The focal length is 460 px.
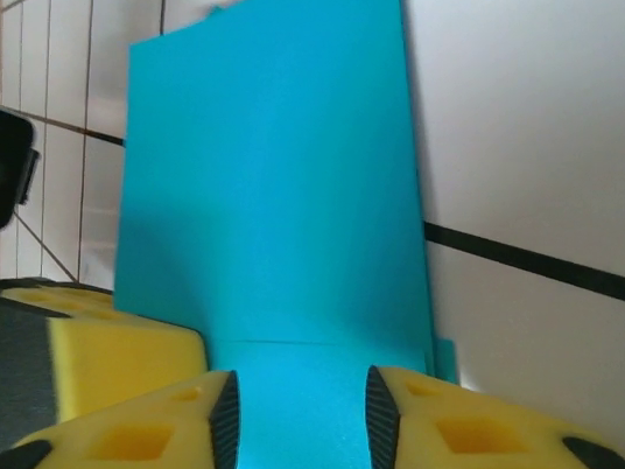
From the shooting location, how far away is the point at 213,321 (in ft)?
0.474

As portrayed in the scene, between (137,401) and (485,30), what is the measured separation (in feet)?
0.312

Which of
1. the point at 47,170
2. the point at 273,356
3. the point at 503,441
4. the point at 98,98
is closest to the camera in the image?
the point at 503,441

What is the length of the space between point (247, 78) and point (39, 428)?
0.110m

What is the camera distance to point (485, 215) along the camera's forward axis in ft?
0.311

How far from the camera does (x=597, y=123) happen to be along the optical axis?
7.9 cm

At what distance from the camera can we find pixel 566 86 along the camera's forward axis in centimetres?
8.3

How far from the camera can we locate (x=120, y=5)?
23.0 centimetres

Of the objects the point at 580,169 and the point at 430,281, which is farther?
the point at 430,281

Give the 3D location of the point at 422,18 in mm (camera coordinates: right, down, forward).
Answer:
(25, -49, 103)

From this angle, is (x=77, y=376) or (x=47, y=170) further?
(x=47, y=170)

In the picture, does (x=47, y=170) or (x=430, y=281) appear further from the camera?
(x=47, y=170)

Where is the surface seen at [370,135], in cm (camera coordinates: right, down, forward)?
(1.4, -2.4, 11.2)

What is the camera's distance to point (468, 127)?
0.316 ft

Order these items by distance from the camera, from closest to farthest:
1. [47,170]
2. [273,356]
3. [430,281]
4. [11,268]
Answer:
[430,281], [273,356], [47,170], [11,268]

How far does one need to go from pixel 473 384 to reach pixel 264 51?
0.344ft

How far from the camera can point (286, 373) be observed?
0.129 meters

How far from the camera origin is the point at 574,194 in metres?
0.083

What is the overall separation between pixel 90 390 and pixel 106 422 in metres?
0.050

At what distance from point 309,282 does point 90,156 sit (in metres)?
0.209

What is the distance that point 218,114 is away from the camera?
0.147 metres

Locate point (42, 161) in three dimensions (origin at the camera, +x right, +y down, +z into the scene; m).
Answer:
(-0.218, -0.059, 0.360)

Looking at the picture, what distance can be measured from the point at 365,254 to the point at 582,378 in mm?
50
